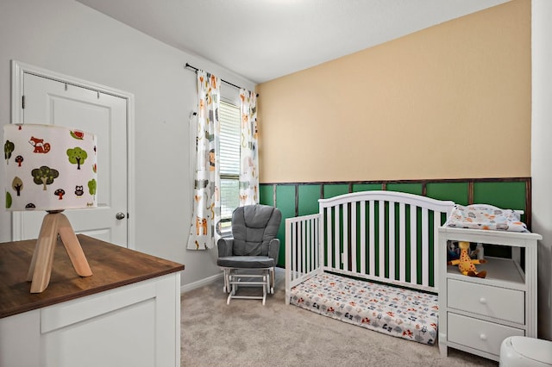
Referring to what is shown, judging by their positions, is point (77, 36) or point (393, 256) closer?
point (77, 36)

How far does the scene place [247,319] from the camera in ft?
7.77

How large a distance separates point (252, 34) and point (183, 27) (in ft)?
2.17

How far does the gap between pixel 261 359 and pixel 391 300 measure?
1299mm

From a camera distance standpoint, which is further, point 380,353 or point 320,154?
point 320,154

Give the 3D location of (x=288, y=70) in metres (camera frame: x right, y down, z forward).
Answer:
(0.16, -1.48, 3.53)

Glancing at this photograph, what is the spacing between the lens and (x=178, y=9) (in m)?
2.31

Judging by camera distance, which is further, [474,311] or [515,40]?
[515,40]

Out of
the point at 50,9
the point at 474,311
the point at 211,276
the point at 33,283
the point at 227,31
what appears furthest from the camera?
the point at 211,276

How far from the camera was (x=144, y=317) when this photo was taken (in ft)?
2.91

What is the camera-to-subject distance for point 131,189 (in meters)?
2.57

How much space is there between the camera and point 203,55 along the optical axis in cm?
314

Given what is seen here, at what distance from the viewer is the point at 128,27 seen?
257 centimetres

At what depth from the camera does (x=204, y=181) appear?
3.17 m

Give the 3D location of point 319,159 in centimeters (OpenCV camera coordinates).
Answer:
(55, -30, 339)

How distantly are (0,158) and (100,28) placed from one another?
1338mm

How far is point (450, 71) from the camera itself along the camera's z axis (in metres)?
2.51

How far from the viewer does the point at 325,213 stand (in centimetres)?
321

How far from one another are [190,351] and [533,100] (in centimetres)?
318

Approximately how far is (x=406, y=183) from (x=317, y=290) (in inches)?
55.0

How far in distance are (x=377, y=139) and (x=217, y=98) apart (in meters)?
1.93

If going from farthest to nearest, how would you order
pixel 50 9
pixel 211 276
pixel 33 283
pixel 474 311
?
pixel 211 276 → pixel 50 9 → pixel 474 311 → pixel 33 283

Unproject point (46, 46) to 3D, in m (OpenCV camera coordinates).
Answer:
(-1.77, -1.05, 2.08)
